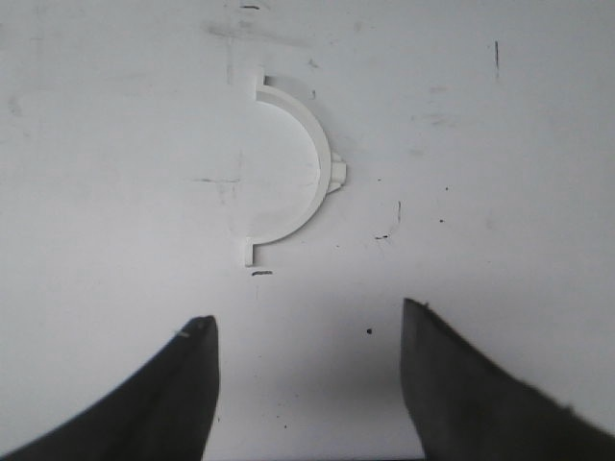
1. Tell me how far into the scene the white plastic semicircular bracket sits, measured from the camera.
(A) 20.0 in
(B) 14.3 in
B
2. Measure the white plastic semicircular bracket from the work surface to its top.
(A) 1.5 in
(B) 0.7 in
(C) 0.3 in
B
